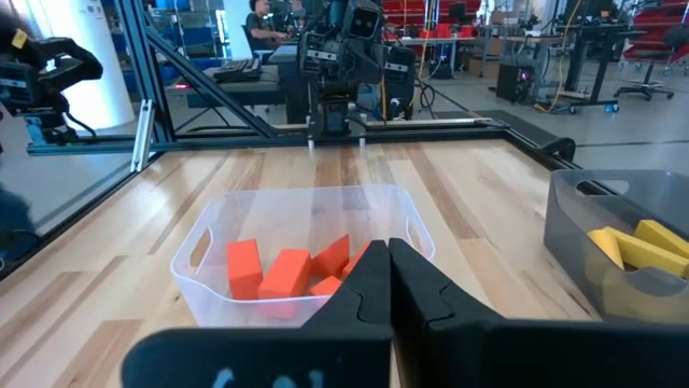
Question: When you look at this photo, can you tell me which of the two, the spot at pixel (455, 37) or the spot at pixel (646, 149), is positioned farther away from the camera that took it? Answer in JSON.
Answer: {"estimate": "spot at pixel (455, 37)"}

Question: Who's farther from the camera here, the spot at pixel (364, 264) or the spot at pixel (14, 232)? Answer in JSON.
Answer: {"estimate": "spot at pixel (14, 232)"}

Question: Range to the spot at pixel (373, 80) in centimeters? Answer in JSON.
Answer: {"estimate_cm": 50.5}

Question: The spot at pixel (53, 148) — depth in centimeters? Answer in JSON.
Answer: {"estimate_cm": 72.4}

Question: How far off is the spot at pixel (228, 147) from whoever took this picture in centimeters? Answer in JSON.
Answer: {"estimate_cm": 74.1}

